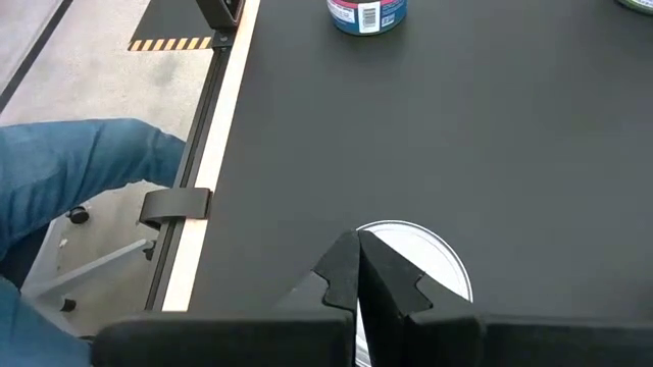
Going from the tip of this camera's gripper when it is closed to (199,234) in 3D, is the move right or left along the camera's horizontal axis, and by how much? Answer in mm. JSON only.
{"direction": "left", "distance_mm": 110}

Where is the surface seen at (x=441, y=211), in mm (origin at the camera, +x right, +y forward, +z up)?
(84, 240, -19)

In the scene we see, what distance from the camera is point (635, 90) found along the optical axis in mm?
261

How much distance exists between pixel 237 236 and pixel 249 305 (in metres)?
0.053

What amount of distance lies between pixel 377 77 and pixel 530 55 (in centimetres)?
13.5

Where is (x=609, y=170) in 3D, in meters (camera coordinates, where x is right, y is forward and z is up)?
(0.204, 0.236, 0.010)

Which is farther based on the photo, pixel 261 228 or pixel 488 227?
pixel 261 228

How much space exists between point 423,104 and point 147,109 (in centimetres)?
147.3

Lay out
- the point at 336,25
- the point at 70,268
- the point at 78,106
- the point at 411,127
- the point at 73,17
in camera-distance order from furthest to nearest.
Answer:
the point at 73,17 > the point at 78,106 > the point at 70,268 > the point at 336,25 > the point at 411,127

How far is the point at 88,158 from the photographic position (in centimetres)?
61.1

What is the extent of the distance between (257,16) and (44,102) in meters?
1.751

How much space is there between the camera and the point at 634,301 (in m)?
0.200

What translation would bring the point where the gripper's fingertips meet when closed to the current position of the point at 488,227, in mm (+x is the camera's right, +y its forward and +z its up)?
(103, 121, -11)

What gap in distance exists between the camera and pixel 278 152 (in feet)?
0.922

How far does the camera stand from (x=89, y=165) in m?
0.615

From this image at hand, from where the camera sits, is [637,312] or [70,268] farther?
[70,268]

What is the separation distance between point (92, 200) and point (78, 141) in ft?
2.603

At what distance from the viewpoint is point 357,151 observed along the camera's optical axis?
271 mm

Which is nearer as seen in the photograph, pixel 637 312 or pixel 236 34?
pixel 637 312

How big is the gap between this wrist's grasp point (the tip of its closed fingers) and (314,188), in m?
0.155

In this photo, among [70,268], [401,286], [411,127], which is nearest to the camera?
[401,286]

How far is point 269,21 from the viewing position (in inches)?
13.96

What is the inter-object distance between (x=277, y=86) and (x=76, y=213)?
1251 mm

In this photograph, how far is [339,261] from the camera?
8.1cm

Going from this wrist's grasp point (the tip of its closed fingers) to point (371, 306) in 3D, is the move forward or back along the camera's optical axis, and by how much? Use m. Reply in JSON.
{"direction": "back", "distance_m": 0.027}

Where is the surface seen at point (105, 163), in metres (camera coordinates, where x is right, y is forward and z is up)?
(-0.418, 0.623, 0.041)

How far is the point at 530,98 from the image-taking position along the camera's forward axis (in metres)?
0.271
